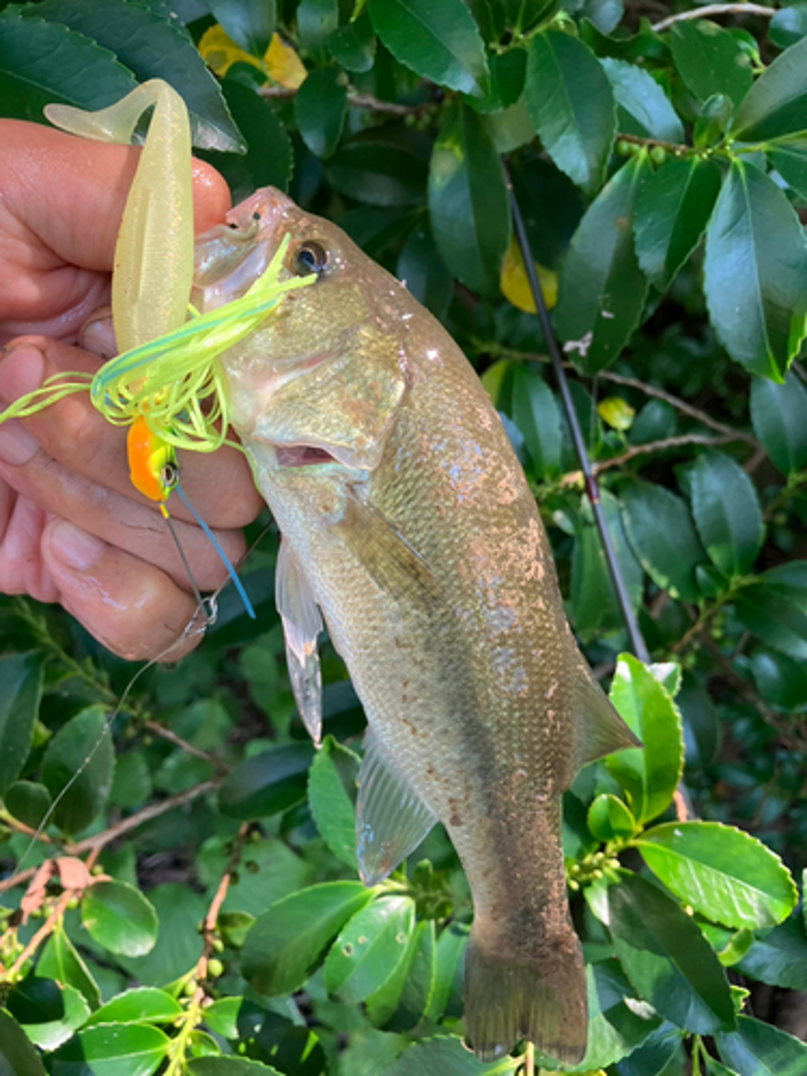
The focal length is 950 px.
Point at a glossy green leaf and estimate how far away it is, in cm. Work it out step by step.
Location: (603, 276)
Edge pixels: (586, 371), (623, 166)
Size in the image = √((623 - 586)² + (371 - 166)²) = 208 px
Real size ≈ 7.5 cm
Depth = focal length × real size / size in the image = 950 × 7.5 / 208 = 34.3 cm
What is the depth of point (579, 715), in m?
0.289
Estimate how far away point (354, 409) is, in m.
0.258
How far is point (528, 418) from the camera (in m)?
0.396
